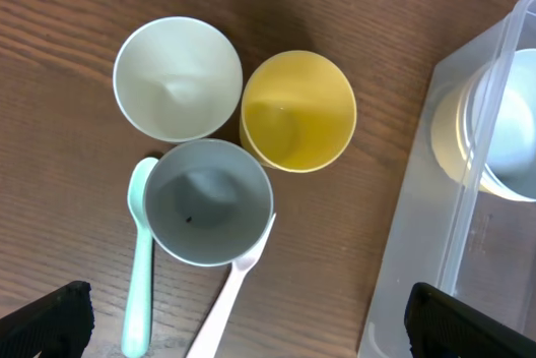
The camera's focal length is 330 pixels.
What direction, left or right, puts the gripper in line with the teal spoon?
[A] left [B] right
A
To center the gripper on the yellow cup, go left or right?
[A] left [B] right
B
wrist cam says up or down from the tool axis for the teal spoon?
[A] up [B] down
B
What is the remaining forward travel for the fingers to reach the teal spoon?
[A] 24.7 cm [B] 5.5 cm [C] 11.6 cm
C
